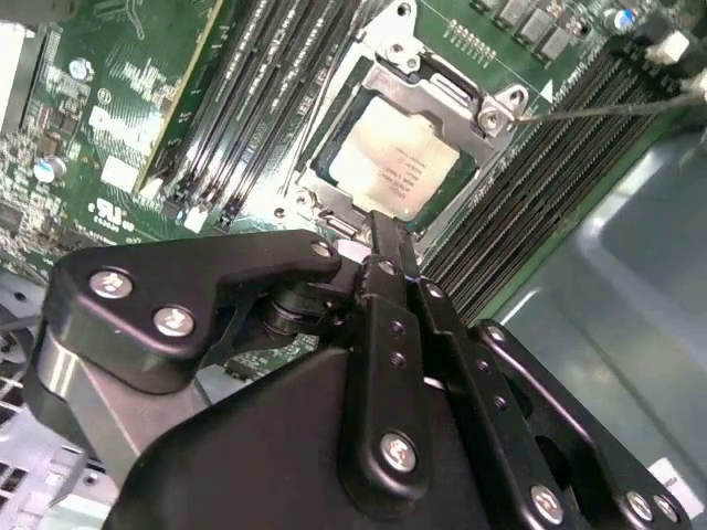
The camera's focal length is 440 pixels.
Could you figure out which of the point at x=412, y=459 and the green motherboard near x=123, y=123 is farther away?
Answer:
The green motherboard near x=123, y=123.
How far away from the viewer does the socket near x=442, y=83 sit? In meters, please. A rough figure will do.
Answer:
Approximately 0.16 m.
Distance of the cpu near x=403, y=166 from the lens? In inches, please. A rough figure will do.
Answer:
Approximately 7 in.
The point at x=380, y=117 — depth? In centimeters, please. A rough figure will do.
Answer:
Approximately 17 cm.
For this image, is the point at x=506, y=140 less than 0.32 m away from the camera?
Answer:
Yep.
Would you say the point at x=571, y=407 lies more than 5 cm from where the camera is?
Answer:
Yep.
